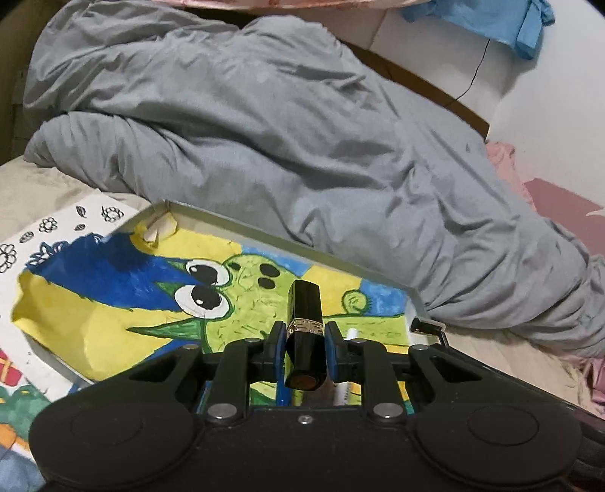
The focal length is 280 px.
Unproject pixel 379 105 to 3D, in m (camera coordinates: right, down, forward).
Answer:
(0.145, -0.302, 0.485)

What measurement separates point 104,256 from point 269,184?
8.26 inches

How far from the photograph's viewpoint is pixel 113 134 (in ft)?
1.08

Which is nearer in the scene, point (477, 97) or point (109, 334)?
point (109, 334)

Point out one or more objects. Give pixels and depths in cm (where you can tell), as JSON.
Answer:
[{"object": "green cartoon drawing", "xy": [242, 299], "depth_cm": 28.1}, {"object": "metal tray", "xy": [287, 242], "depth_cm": 34.9}, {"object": "white marker", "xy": [346, 390], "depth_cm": 21.1}, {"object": "blue pen", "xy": [281, 392]}, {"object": "black lipstick tube", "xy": [305, 333], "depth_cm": 13.6}]

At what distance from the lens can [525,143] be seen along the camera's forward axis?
90.1 cm

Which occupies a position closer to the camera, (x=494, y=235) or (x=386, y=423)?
(x=386, y=423)

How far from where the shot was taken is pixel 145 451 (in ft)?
0.13

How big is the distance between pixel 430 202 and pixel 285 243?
0.23 metres

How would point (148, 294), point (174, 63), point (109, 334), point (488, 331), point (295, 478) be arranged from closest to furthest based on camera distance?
point (295, 478)
point (109, 334)
point (148, 294)
point (174, 63)
point (488, 331)

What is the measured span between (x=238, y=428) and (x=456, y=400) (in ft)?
0.18

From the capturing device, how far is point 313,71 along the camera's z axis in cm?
42.4

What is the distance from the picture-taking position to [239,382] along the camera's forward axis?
0.07 meters

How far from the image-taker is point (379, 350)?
9.6 centimetres

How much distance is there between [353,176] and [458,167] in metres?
0.25

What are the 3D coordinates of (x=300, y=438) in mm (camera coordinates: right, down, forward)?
(-1, 38, 51)

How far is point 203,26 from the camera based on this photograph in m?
0.46

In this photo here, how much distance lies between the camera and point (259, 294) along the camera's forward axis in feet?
0.97
